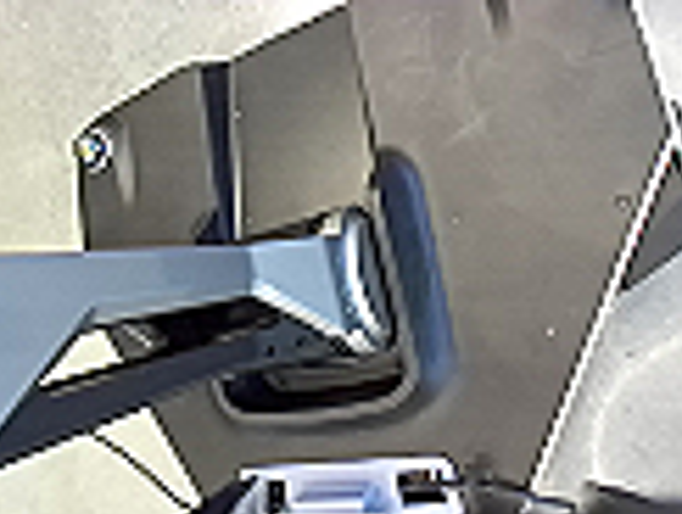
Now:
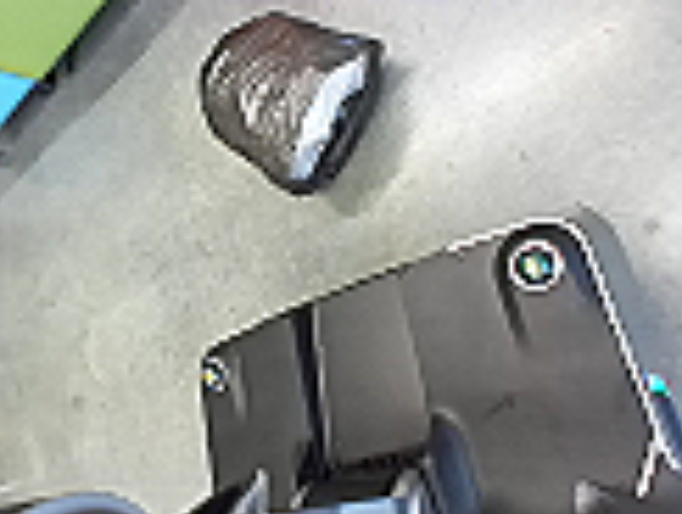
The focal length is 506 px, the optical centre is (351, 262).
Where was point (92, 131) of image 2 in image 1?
out of view
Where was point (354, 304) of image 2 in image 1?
[283, 53]
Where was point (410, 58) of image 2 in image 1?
out of view
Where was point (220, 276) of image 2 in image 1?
[116, 85]
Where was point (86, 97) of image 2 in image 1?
out of view
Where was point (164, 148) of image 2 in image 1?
out of view
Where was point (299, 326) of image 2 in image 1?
[208, 80]
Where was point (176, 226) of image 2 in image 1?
[60, 24]
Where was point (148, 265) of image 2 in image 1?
[24, 77]
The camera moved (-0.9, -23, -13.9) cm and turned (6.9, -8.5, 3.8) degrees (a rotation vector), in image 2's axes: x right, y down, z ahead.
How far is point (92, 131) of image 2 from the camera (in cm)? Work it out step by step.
Match in image 1: out of view, so can't triangulate
Estimated depth ~ 152.2 cm
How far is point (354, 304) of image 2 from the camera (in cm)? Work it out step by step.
Match in image 1: (283, 53)
Lens distortion: small
With the camera's turn undone = (283, 53) rotated by (-6.9, 8.5, -3.8) degrees = (349, 125)
Shift in y = 125 - 304 = -179 px
Pixels from centre = 125 - 262 = -137 px
Depth = (focal length * move down - pixels from centre * move ahead) / shift = (506 * (-23) - (-137) * (-13.9)) / (-179) = (-11638 - 1904.3) / (-179) = -13542.3 / (-179) = 75.7 cm
